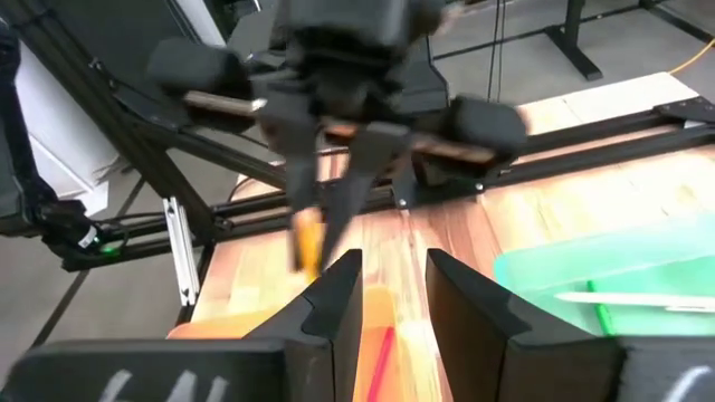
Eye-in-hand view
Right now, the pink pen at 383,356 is 12.3 inches from the gripper tips.
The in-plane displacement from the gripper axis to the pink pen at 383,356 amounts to 0.4 inches right and 9.3 inches down.
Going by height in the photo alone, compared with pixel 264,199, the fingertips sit lower.
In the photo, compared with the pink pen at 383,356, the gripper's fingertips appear higher.
